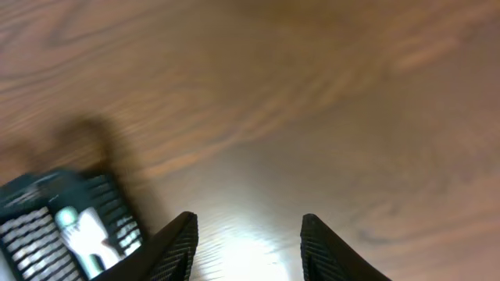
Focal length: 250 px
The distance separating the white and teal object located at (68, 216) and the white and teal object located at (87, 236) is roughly 43 millimeters.
